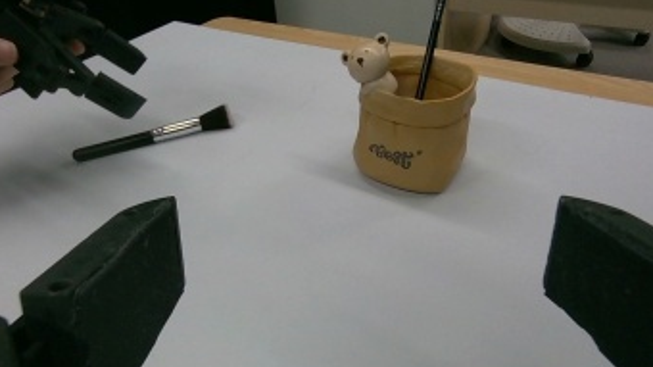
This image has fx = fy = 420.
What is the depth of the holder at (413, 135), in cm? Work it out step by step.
Real span ~ 7.3 cm
Edge pixels: (359, 112), (467, 132)
Apparent span = sqrt((467 - 359)**2 + (132 - 112)**2) = 110 px
Distance from the camera = focal length * real span / apparent span = 420 * 7.3 / 110 = 27.9 cm
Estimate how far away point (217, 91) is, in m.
0.466
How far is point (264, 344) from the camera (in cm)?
22.3
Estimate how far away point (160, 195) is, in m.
0.331
